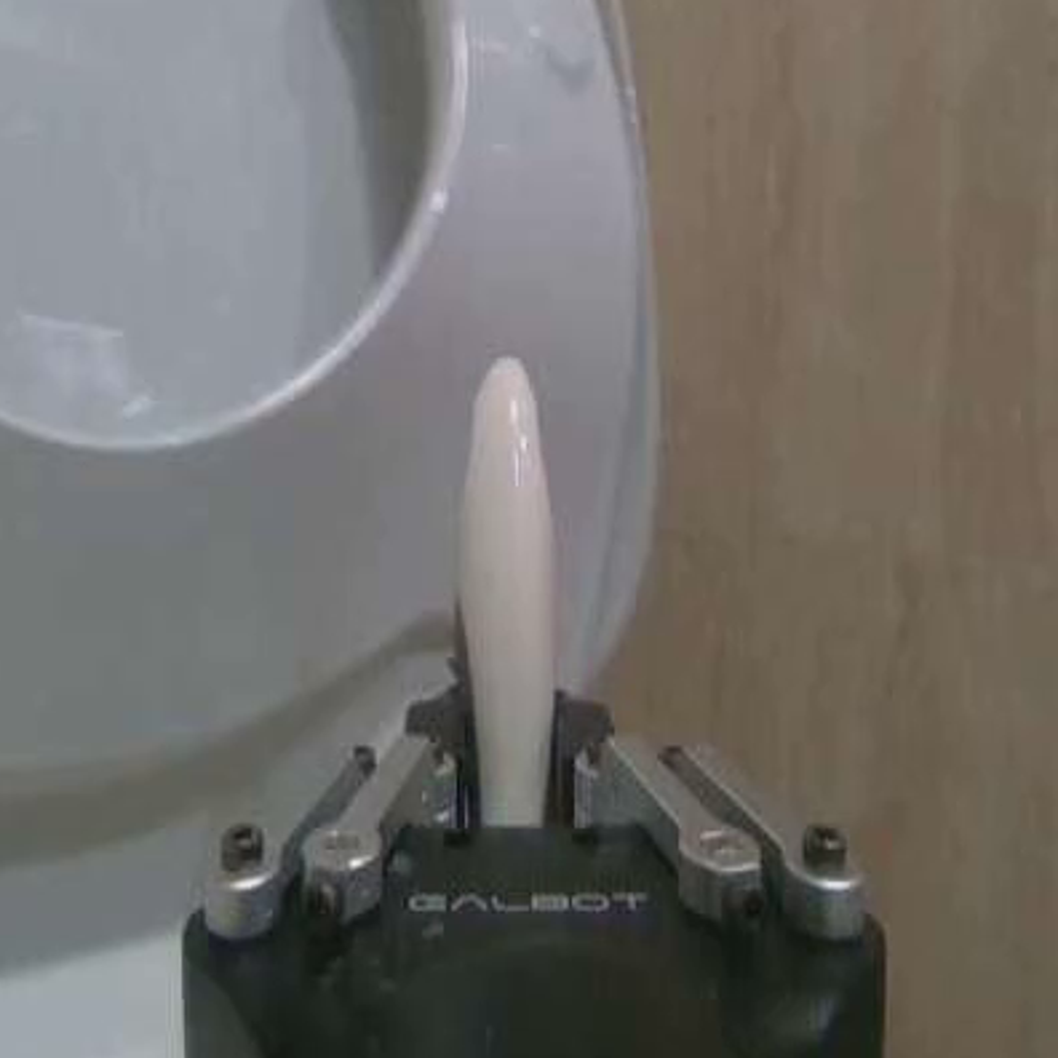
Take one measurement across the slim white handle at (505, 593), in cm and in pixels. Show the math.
True size ≈ 1.9 cm
Opposite edges: (460, 593), (551, 593)
Apparent size = 551 - 460 = 91 px
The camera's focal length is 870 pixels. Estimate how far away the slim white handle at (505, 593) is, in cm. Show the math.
Distance from the camera = focal length × true size / apparent size = 870 × 1.9 / 91 = 18.2 cm
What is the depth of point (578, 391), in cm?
29.8
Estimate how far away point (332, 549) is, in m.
0.247
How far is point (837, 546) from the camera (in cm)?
49.1
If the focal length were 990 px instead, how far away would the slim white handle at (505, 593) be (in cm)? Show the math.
Distance from the camera = focal length × true size / apparent size = 990 × 1.9 / 91 = 20.7 cm
